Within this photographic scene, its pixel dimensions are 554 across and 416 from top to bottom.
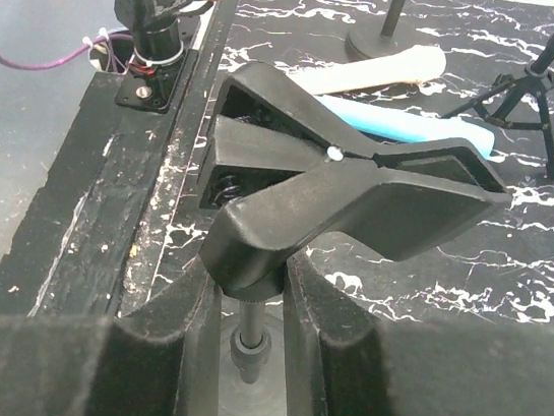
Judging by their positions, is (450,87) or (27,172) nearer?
(27,172)

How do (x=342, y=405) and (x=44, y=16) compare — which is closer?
(x=342, y=405)

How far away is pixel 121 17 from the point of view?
45.8 centimetres

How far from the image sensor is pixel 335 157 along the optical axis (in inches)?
4.71

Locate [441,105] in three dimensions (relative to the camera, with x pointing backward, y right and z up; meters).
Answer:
(-0.532, 0.218, 0.136)

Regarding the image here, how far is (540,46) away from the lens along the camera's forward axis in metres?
0.608

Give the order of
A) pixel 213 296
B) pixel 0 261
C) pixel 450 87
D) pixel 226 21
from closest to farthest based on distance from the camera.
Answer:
1. pixel 213 296
2. pixel 0 261
3. pixel 450 87
4. pixel 226 21

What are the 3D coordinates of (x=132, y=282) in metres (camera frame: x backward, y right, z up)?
(-0.389, -0.143, -0.073)

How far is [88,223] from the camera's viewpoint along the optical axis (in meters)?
0.413

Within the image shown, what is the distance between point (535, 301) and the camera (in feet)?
1.326

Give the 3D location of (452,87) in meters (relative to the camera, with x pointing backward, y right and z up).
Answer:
(-0.551, 0.241, 0.165)

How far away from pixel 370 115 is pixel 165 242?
278 millimetres

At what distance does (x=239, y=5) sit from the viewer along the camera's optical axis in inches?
24.23

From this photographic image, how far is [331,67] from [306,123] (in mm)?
424

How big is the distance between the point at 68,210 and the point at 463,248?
0.422 meters

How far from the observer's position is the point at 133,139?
0.473m

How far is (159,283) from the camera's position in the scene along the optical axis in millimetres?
386

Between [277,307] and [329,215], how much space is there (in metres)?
0.296

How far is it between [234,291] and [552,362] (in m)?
0.084

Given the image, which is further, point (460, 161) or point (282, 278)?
point (460, 161)

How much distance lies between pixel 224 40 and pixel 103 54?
0.172 metres

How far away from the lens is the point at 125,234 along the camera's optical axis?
413 mm

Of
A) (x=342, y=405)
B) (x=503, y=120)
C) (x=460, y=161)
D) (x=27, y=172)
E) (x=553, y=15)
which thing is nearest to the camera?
(x=342, y=405)
